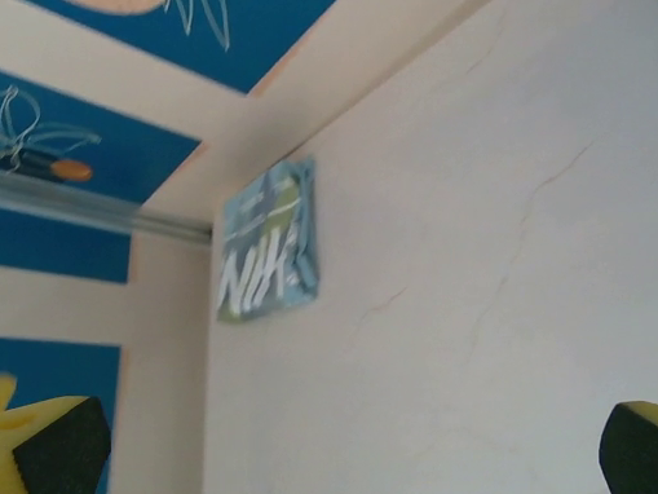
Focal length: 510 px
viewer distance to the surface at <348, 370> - 0.595 metres
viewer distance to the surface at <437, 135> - 0.558 metres
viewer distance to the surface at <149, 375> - 0.875 metres
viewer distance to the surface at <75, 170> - 0.813 metres
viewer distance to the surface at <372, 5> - 0.546 metres
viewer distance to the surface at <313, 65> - 0.627 metres
